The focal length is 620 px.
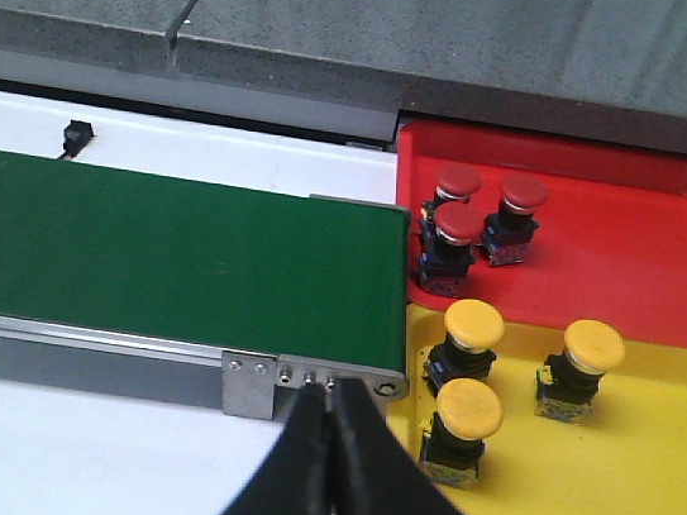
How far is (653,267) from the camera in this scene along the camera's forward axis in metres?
0.56

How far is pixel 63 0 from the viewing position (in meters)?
0.59

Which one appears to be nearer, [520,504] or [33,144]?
[520,504]

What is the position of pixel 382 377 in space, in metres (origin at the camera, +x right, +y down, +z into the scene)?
(0.023, 0.072, 0.372)

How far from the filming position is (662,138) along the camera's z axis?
0.60 metres

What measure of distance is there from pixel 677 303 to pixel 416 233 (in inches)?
8.83

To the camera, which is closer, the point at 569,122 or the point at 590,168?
the point at 569,122

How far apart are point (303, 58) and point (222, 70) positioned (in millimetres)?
81

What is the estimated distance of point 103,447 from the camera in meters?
0.39

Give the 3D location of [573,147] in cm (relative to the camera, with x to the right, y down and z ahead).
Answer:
(22.5, -10.8, 62.1)

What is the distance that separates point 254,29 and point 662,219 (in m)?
0.43

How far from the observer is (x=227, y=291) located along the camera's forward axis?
401 millimetres

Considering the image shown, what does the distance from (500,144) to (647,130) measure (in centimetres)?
13.1

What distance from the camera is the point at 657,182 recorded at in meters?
0.64

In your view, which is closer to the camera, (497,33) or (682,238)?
(682,238)

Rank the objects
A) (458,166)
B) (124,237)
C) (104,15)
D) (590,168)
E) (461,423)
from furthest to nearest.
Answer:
1. (590,168)
2. (104,15)
3. (458,166)
4. (124,237)
5. (461,423)

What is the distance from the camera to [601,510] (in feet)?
1.30

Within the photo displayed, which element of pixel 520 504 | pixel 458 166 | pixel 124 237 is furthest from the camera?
pixel 458 166

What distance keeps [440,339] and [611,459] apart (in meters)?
0.14

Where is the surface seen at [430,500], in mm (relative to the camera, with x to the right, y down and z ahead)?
(10, 29, 75)

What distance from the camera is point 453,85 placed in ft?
1.90

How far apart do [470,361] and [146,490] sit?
0.21m

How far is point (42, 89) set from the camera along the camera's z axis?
25.31 inches
